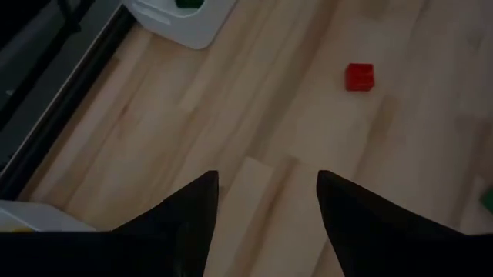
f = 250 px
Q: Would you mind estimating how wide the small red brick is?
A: about 1.4 in
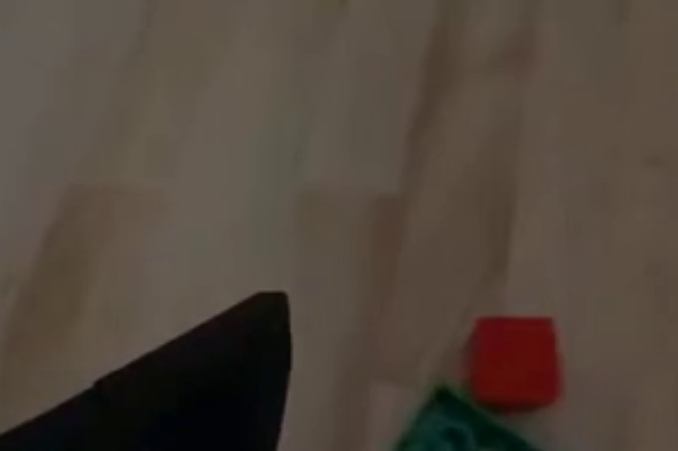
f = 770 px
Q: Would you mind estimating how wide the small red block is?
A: about 1.4 in
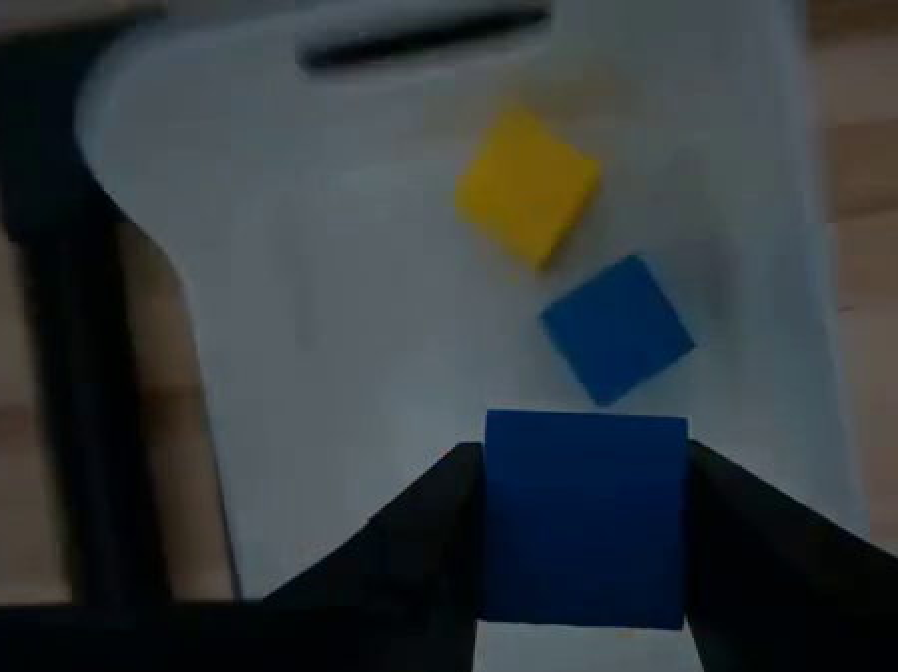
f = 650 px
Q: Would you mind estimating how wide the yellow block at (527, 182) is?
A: about 1.3 in
